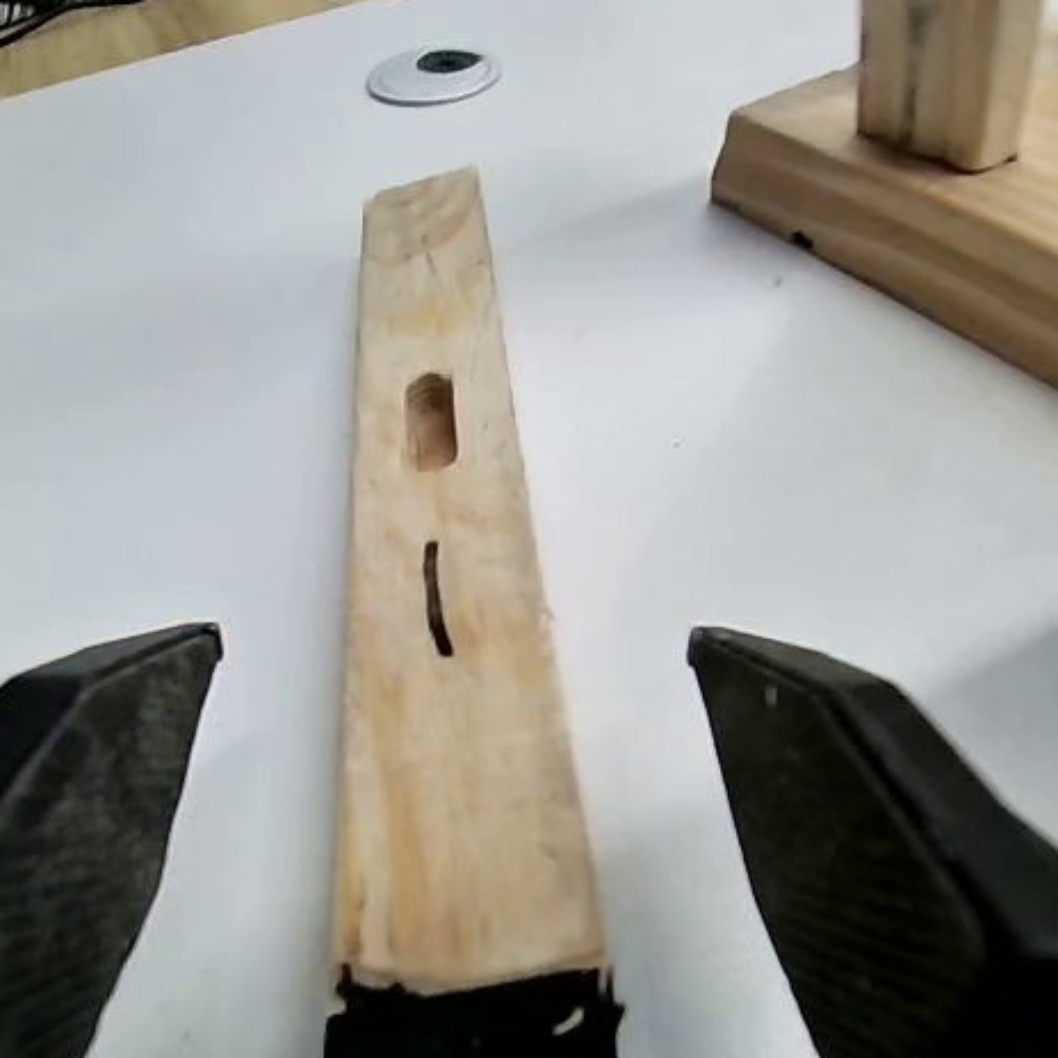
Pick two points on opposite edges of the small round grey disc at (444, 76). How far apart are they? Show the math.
True size ≈ 5.9 cm
Endpoints: (370, 76), (498, 76)
Size in pixels = 498 - 370 = 128 px
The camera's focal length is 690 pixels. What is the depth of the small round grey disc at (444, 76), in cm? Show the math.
Distance = focal length × true size / size in pixels = 690 × 5.9 / 128 = 31.8 cm
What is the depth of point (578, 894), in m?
0.087
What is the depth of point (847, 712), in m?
0.065
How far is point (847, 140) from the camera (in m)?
0.191
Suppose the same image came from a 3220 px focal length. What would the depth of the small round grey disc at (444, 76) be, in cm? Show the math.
Distance = focal length × true size / size in pixels = 3220 × 5.9 / 128 = 148.4 cm
